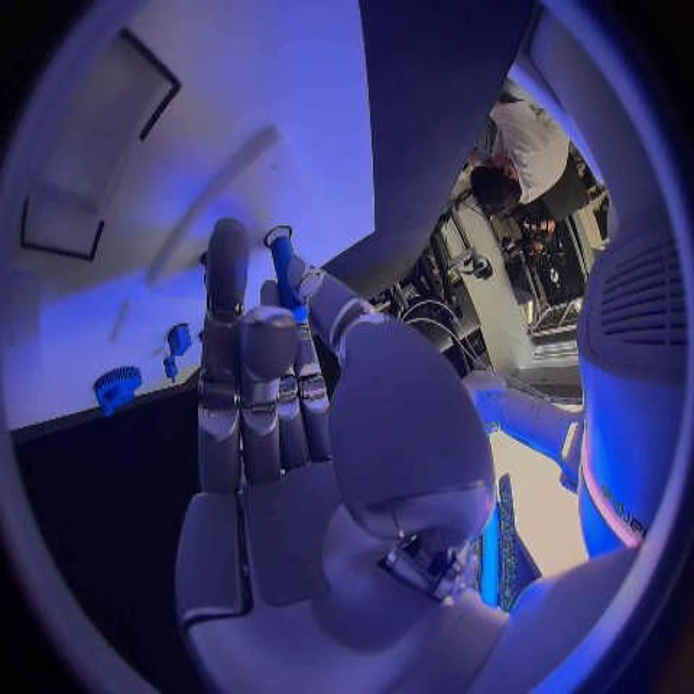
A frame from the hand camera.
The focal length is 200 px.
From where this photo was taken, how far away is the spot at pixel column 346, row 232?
It's roughly 188 millimeters from the lens.

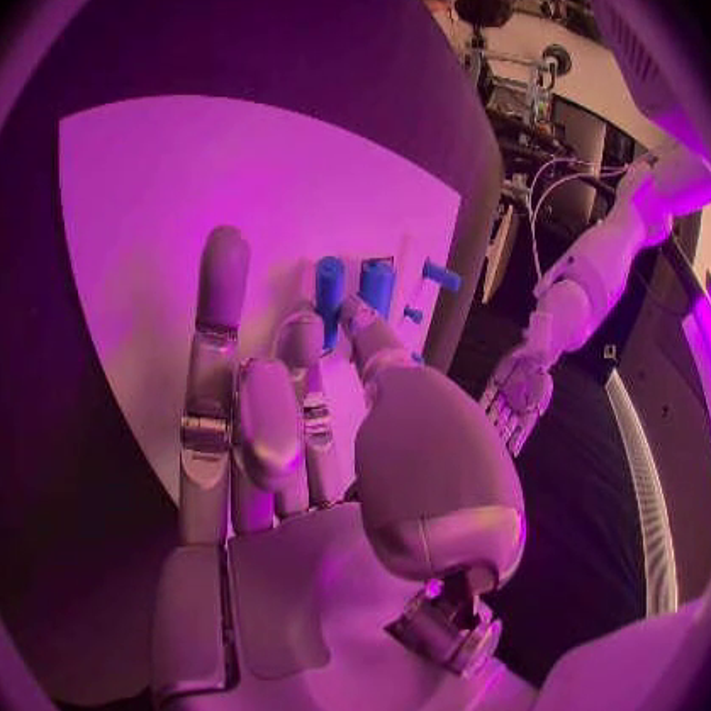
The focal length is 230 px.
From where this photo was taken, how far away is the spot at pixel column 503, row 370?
It's roughly 368 millimeters from the lens.

